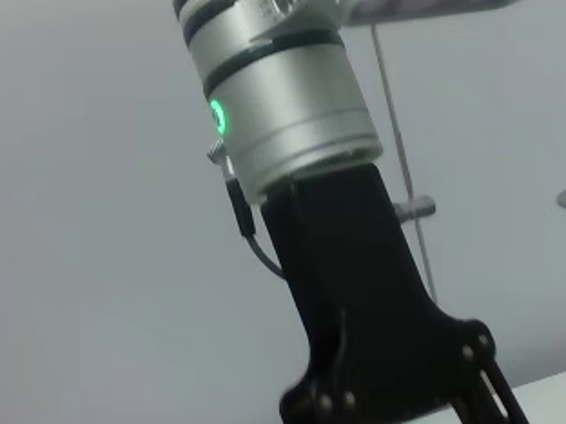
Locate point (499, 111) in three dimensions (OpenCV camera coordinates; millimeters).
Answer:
(170, -79, 857)

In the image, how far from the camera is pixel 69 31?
791 millimetres

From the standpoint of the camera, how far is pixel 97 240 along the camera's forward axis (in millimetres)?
812

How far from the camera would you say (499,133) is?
33.84 inches

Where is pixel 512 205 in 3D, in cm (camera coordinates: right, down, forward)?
(18.3, -0.5, 86.9)

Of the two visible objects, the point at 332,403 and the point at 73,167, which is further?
the point at 73,167

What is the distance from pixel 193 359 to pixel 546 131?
330 mm

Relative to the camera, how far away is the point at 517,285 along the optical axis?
878 millimetres

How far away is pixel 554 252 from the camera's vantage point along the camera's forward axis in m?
0.880

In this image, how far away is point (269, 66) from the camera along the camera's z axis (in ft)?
1.460

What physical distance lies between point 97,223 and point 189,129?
97 mm

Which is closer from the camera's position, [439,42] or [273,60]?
[273,60]

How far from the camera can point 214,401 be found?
84.2 centimetres

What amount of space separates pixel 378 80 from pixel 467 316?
7.95 inches

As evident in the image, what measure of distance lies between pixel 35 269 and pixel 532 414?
0.376m

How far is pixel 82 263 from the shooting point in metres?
0.812

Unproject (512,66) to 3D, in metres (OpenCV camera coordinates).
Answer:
(0.179, -0.114, 0.854)

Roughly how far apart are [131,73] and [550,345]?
1.308 feet

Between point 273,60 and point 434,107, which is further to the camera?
point 434,107

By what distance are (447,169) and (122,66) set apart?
26.0 centimetres

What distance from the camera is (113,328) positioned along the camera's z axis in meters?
0.821
